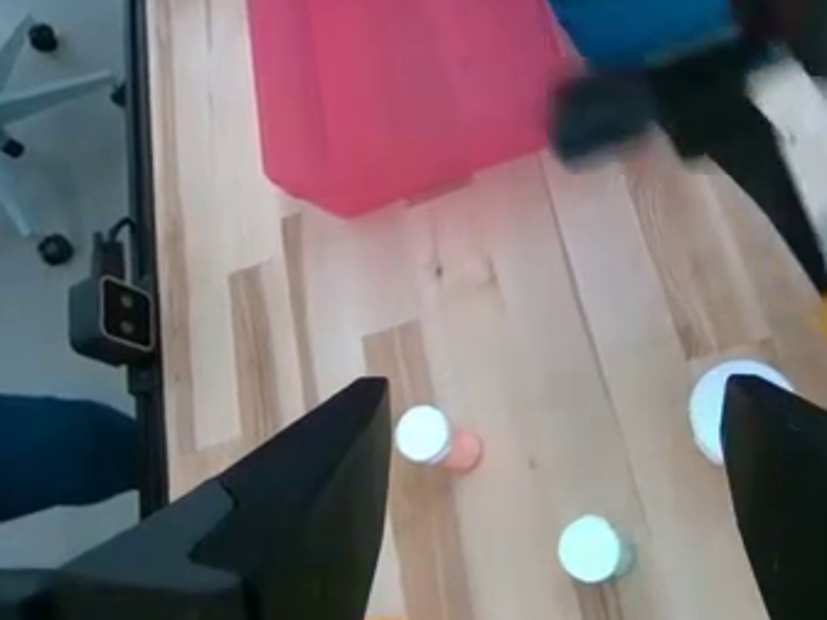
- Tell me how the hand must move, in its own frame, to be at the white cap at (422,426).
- 3.4 centimetres to the left, 15.1 centimetres down, 23.9 centimetres forward
